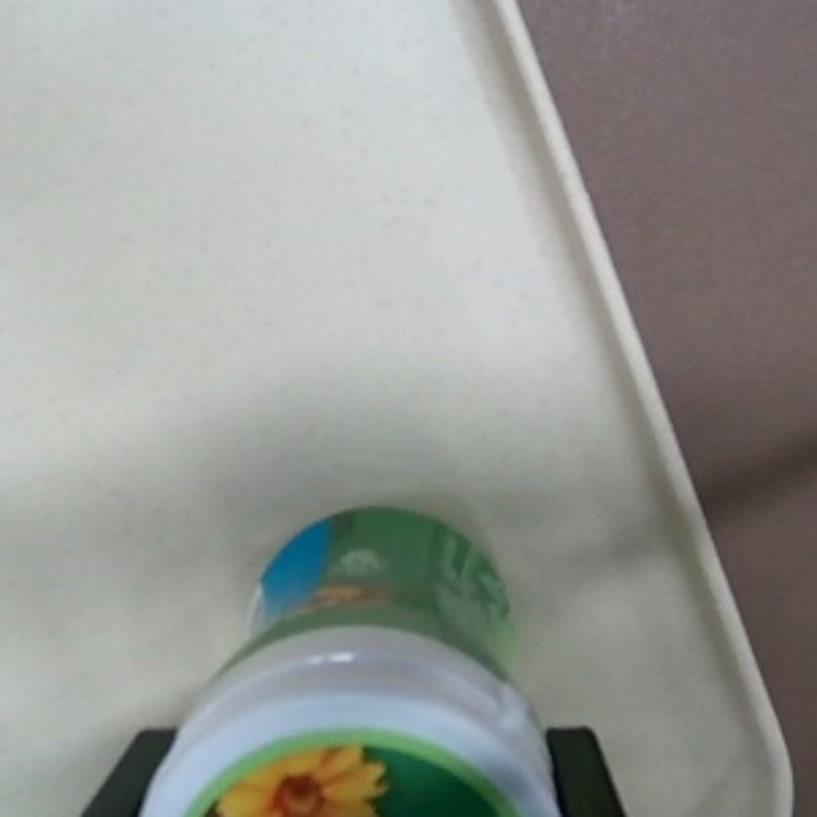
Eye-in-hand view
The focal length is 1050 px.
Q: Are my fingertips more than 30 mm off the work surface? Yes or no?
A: Yes.
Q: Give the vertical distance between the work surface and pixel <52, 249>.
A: 0 mm.
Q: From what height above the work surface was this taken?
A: 198 mm.
